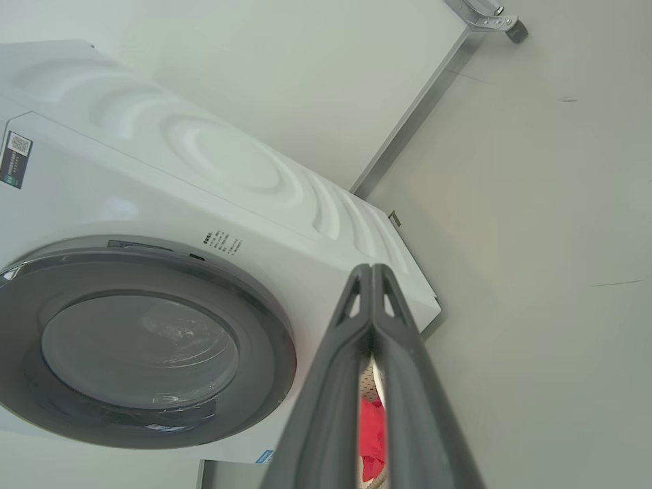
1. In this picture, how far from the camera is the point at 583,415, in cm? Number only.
36.6
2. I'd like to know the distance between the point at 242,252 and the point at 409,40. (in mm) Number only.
819
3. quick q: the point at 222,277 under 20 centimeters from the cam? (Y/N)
N
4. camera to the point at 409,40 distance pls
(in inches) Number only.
37.6
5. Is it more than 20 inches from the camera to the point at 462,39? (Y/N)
Y
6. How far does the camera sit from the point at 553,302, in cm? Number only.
46.8
